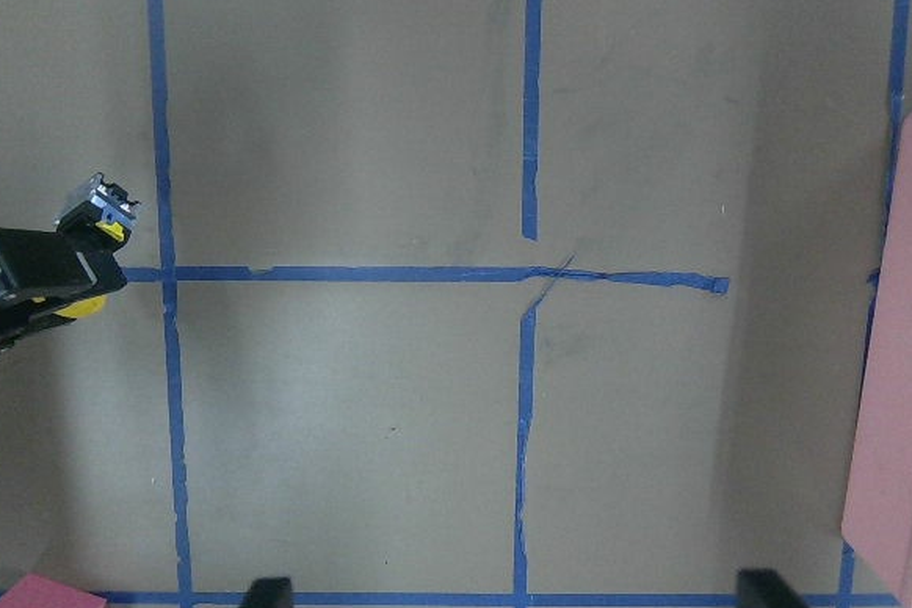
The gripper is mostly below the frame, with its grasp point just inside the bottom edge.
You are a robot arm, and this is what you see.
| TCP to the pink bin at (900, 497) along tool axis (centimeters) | 27.6 |
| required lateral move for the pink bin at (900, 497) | right |
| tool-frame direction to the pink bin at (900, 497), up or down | down |
